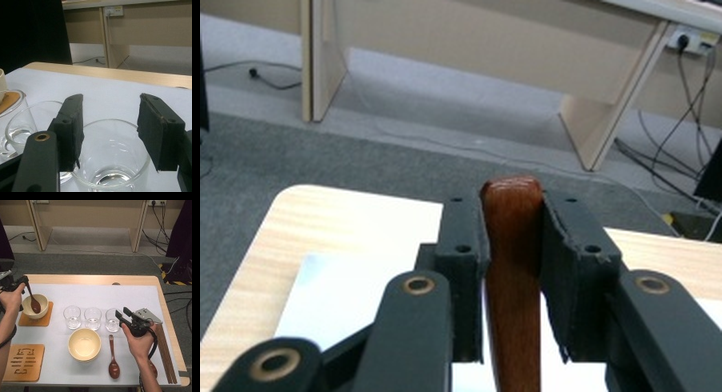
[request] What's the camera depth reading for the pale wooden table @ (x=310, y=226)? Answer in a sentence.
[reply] From the look of it, the pale wooden table @ (x=310, y=226) is 0.32 metres from the camera.
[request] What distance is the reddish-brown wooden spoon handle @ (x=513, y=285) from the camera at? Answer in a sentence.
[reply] The reddish-brown wooden spoon handle @ (x=513, y=285) has a depth from the camera of 0.09 metres.
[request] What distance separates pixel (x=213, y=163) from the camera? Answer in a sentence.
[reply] From the lens, pixel (x=213, y=163) is about 1.28 metres away.
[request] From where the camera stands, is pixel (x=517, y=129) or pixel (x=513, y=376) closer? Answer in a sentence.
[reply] Of pixel (x=517, y=129) and pixel (x=513, y=376), the lower depth value goes to pixel (x=513, y=376).
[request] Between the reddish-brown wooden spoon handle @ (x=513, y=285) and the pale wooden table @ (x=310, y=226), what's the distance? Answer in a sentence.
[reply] The reddish-brown wooden spoon handle @ (x=513, y=285) and the pale wooden table @ (x=310, y=226) sit about 0.26 metres from each other.
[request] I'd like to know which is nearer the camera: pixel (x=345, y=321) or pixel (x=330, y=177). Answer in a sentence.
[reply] Of pixel (x=345, y=321) and pixel (x=330, y=177), the lower depth value goes to pixel (x=345, y=321).
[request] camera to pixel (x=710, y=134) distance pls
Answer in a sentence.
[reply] In this image, the depth of pixel (x=710, y=134) is roughly 1.77 metres.
